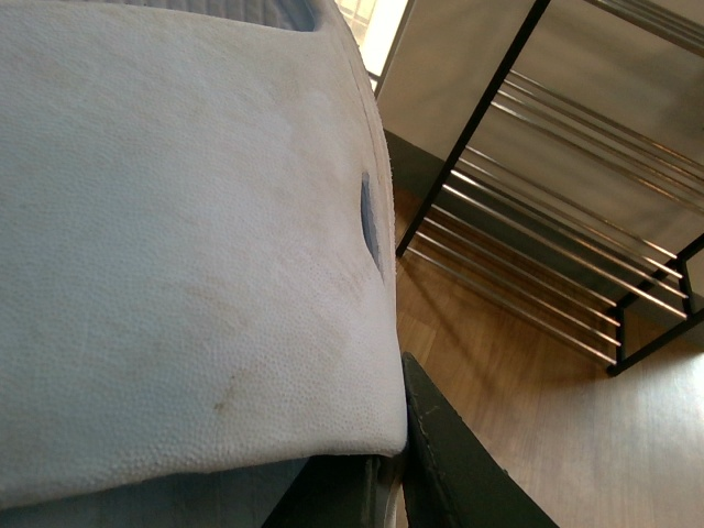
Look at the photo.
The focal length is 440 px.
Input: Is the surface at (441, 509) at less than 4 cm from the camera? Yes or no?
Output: No.
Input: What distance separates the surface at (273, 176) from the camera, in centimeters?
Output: It's 7 cm away.
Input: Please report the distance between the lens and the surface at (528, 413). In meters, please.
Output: That's 0.73 m.
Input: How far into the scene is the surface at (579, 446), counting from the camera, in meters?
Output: The surface at (579, 446) sits about 0.72 m away.
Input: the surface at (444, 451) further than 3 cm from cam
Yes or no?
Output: Yes.
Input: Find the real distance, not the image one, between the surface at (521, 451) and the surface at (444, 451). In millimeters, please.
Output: About 713 mm apart.
